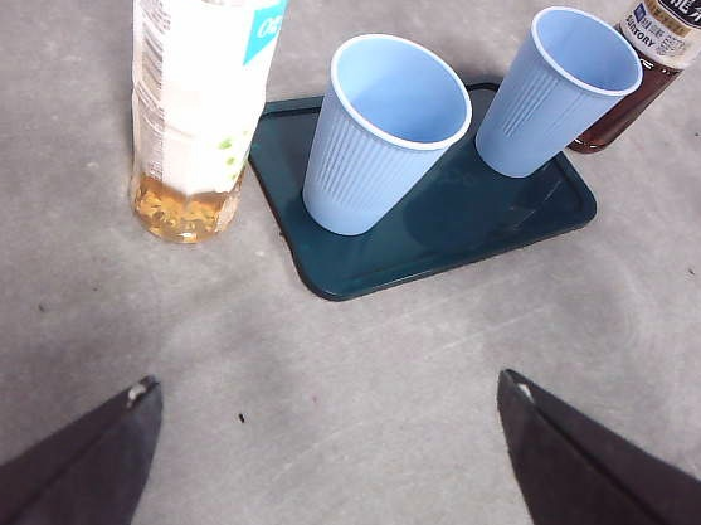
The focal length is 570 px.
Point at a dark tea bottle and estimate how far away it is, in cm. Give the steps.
Position in the image: (676, 19)
Opposite edges: (620, 23), (676, 77)
Apparent span = sqrt((676 - 620)^2 + (77 - 23)^2) = 78 px
True span ≈ 5.9 cm
Depth = focal length * true span / apparent span = 570 * 5.9 / 78 = 43.1 cm
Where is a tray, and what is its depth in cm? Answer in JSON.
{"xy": [466, 213], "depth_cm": 43.1}
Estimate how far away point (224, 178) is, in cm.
30.4
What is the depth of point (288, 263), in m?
0.37
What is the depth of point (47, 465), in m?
0.09
